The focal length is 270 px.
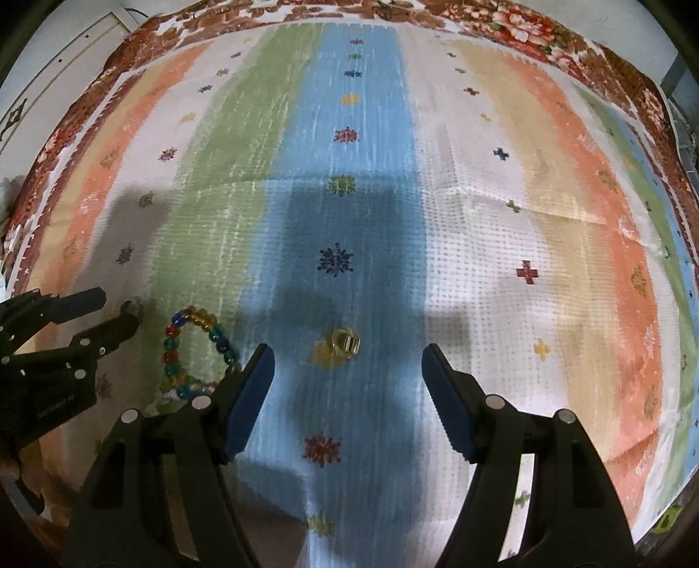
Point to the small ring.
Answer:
(345, 342)

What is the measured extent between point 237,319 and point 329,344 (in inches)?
2.44

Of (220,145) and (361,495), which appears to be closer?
(361,495)

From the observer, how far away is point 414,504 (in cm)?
11.7

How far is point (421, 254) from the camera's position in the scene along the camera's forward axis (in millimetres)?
172

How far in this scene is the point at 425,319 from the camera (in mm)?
159

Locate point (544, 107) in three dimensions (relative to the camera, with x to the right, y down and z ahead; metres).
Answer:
(0.275, -0.247, 0.240)

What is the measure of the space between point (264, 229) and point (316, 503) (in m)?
0.19

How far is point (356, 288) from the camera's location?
16.7cm

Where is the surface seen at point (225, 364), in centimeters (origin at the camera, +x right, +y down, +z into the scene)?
(-7.9, 5.2, 15.3)

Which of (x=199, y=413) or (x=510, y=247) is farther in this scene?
(x=510, y=247)

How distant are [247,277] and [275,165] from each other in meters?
0.10

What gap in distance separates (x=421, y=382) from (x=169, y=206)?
0.788 feet

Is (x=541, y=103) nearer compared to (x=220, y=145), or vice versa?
(x=220, y=145)

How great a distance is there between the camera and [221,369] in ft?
0.50

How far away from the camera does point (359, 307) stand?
0.534 ft

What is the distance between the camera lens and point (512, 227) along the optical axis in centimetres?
17.9

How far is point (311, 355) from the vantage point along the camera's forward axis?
154 millimetres
